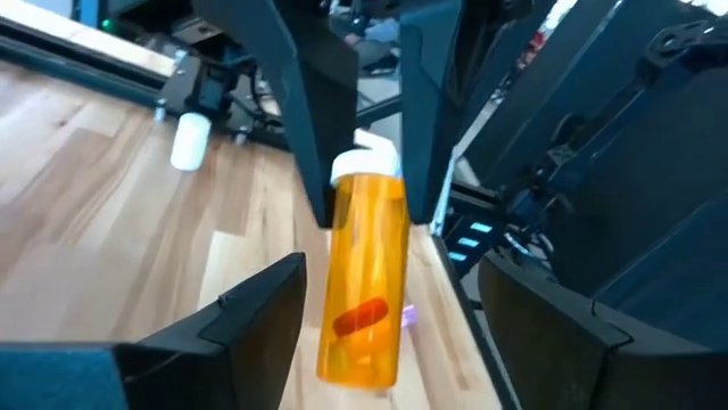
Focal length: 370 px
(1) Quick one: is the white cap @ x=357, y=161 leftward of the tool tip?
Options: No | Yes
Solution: Yes
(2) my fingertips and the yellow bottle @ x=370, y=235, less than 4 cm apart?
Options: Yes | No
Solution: Yes
